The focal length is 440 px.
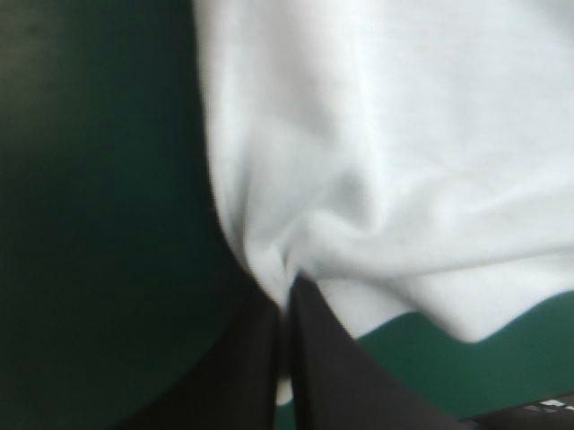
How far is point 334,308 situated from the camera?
122 millimetres

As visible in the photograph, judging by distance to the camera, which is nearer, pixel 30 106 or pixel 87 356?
pixel 30 106

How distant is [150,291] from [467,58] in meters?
0.091

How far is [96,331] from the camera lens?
109 mm

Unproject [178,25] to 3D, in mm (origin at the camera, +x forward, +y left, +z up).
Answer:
(80, 19, 30)

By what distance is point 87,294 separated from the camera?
103 mm

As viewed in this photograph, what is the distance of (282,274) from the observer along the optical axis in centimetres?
10.9

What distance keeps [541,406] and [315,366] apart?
13.1cm

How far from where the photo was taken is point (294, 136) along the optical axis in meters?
0.097

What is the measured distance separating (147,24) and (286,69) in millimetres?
28

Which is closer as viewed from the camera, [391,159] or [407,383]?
[391,159]

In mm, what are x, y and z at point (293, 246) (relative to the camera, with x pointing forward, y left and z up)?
(108, -3, -13)

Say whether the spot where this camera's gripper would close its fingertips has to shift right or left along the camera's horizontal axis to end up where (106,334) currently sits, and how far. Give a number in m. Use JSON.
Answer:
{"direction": "left", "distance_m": 0.045}

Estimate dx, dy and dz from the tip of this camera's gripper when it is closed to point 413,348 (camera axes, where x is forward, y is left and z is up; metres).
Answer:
(0.014, -0.037, -0.015)

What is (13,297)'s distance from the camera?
99 millimetres

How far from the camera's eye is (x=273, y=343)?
92 millimetres

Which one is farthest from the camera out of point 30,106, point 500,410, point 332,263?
point 500,410

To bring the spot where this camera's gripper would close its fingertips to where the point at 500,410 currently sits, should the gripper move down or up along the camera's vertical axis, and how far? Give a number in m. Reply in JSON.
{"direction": "down", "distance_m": 0.046}

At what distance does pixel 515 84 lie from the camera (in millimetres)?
105

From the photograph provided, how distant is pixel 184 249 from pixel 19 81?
47 mm

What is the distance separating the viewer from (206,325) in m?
0.114

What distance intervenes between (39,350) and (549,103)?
0.450 ft

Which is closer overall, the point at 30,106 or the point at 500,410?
the point at 30,106

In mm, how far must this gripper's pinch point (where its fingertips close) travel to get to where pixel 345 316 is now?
17

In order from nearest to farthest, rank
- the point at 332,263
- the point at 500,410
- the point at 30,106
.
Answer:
the point at 30,106 → the point at 332,263 → the point at 500,410

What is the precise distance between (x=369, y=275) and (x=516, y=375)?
77 mm

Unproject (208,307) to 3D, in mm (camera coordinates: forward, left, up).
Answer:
(112, 19, -29)
